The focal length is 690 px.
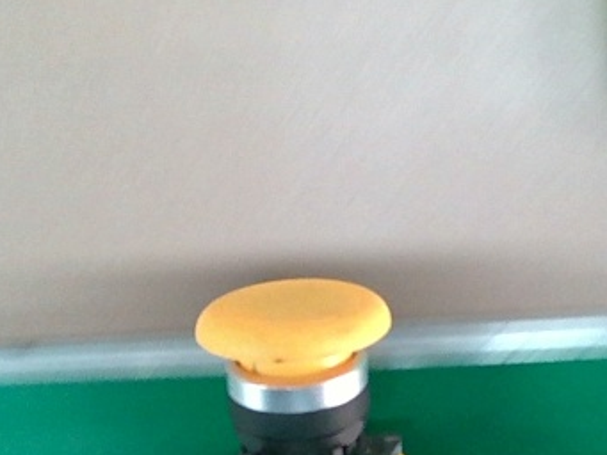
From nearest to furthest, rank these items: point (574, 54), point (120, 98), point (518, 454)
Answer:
point (518, 454) < point (574, 54) < point (120, 98)

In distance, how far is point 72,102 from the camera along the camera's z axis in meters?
0.253

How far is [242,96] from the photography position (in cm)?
24.6

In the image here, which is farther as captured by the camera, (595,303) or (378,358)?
(595,303)

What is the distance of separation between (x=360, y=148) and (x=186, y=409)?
0.110 m

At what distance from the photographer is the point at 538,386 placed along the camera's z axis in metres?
0.170

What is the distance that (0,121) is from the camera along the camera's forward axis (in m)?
0.257

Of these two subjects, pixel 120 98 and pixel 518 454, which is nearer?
pixel 518 454

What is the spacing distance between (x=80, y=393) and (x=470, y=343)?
0.104 m

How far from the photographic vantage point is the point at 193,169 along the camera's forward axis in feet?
0.820

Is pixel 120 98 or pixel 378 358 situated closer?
pixel 378 358

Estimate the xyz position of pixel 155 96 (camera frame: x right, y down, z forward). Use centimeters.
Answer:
(-5.1, -4.6, 25.0)

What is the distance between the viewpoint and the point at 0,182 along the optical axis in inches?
10.20

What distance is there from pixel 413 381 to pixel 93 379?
0.275ft

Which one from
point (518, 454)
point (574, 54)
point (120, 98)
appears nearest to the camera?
point (518, 454)

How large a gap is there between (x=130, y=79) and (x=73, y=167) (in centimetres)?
3.8

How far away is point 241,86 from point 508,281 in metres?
0.116

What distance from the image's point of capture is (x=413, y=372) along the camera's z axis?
174mm

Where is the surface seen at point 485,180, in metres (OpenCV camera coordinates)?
(0.063, -0.016, 0.237)

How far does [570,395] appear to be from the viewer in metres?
0.169

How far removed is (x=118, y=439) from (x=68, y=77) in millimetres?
134

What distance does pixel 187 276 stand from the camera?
253 mm

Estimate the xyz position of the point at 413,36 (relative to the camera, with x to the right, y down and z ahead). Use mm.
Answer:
(38, -65, 237)
